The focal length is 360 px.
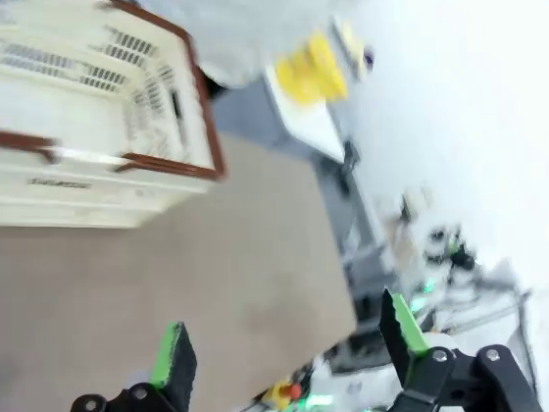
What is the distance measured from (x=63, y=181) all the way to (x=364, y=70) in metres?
4.68

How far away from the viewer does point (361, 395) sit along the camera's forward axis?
2.949ft

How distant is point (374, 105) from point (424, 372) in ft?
15.41

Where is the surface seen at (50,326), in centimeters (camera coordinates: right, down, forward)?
(-28.3, 15.1, 36.9)

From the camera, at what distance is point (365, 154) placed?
4.53 meters

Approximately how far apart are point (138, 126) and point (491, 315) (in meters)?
3.37

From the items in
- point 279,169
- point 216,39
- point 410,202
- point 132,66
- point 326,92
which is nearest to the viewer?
point 132,66

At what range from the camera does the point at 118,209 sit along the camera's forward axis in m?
0.44

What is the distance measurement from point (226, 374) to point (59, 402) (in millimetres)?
324

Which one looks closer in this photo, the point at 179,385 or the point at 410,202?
the point at 179,385

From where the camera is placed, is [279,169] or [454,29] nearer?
[279,169]

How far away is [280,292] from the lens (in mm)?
838

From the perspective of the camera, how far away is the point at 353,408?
0.91 metres

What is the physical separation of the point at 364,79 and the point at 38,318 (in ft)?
15.46

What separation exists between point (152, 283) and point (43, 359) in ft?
0.73

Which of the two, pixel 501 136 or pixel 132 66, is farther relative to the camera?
pixel 501 136

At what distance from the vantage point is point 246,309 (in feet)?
2.33

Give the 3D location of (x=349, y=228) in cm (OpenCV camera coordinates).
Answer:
(87.0, 25.3, 405.4)

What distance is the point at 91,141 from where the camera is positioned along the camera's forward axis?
1.717ft

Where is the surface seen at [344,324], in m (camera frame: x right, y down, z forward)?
(0.225, 0.374, 1.074)

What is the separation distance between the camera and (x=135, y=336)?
0.47 metres

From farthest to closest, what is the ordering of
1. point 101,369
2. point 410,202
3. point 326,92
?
point 410,202 → point 326,92 → point 101,369

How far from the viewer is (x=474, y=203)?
3751 mm
